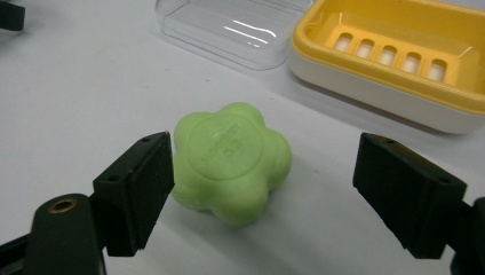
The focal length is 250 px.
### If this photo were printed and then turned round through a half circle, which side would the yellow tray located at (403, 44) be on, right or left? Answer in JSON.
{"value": "left"}

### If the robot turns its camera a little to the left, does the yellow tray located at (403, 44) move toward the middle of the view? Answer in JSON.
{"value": "no"}

